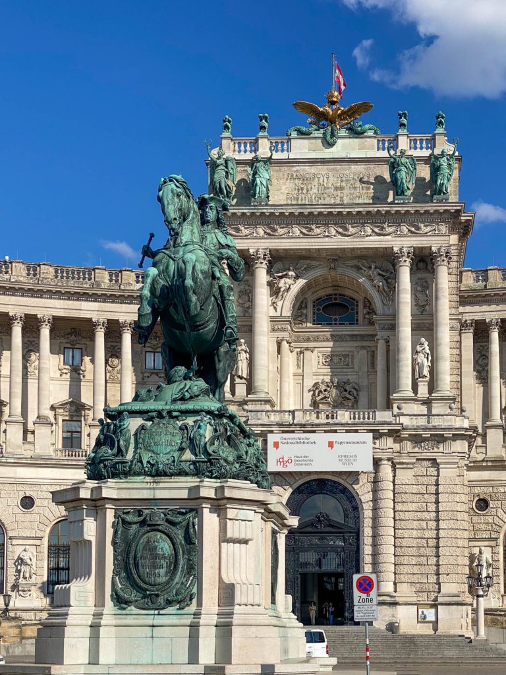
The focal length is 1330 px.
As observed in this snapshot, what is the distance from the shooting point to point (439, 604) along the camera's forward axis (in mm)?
60250

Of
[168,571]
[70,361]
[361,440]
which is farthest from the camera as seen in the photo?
[70,361]

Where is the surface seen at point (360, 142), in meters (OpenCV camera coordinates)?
(5.67, -10.30, 70.44)

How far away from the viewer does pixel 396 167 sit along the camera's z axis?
220 ft

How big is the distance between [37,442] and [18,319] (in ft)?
22.4

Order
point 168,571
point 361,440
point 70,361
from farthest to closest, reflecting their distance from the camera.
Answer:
point 70,361, point 361,440, point 168,571

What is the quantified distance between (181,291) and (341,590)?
41.7 m

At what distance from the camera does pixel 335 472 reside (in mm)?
60688

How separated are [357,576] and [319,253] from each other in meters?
40.1

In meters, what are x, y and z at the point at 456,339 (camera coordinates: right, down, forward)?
(10.31, 0.08, 67.31)

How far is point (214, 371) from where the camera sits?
22844mm

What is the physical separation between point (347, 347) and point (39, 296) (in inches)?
667

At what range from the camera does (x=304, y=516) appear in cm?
6153

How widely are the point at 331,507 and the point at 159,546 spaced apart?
41.7m

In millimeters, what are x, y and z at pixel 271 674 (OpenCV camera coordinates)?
(265, 4911, 19438)

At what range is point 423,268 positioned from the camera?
67.6 meters

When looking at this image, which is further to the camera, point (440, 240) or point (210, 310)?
point (440, 240)

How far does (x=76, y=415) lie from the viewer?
74125 millimetres

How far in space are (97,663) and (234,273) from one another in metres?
7.37

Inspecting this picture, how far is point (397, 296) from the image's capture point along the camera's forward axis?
2628 inches

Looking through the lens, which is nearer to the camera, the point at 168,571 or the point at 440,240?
the point at 168,571

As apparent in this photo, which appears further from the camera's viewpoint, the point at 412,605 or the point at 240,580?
the point at 412,605

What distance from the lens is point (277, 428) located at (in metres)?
60.9
